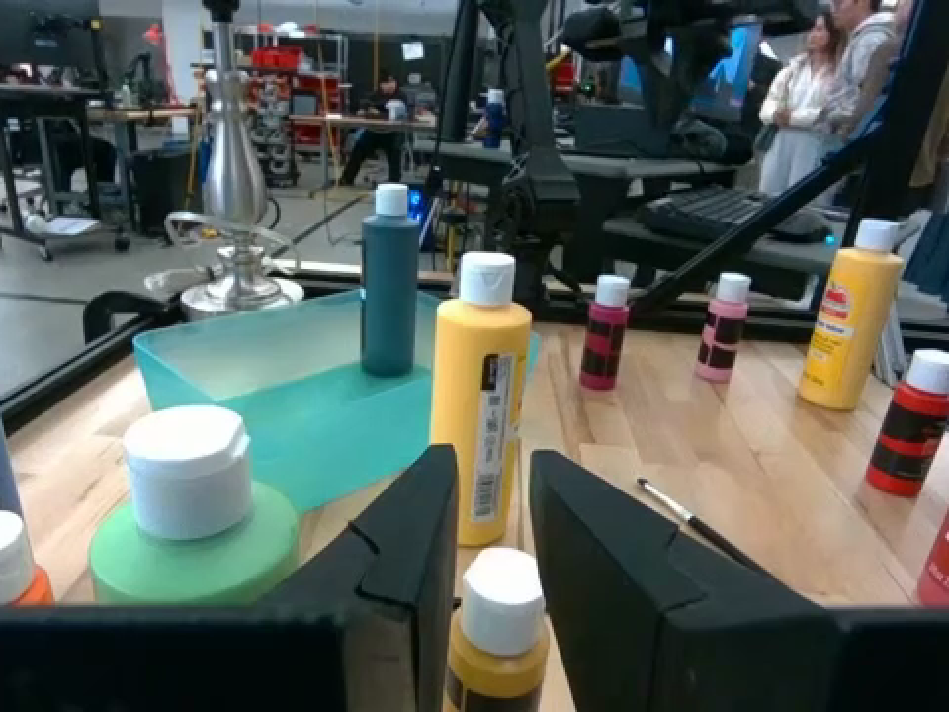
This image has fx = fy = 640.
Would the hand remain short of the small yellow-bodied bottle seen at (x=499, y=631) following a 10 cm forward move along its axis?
Nope.
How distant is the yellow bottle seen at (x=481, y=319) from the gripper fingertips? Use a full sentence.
From the end effector fingertips to the yellow bottle seen at (x=481, y=319) it is 215 mm.
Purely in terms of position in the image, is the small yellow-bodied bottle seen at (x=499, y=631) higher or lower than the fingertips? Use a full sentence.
The small yellow-bodied bottle seen at (x=499, y=631) is lower in the image.
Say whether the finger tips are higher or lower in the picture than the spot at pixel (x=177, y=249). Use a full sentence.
In the picture, the finger tips appear lower than the spot at pixel (x=177, y=249).
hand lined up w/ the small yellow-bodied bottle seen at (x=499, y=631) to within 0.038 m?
Nope.
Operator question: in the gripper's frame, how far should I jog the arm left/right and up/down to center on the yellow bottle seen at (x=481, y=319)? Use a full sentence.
To center the yellow bottle seen at (x=481, y=319) on the tool axis, the gripper moves 11 mm right and 34 mm down.
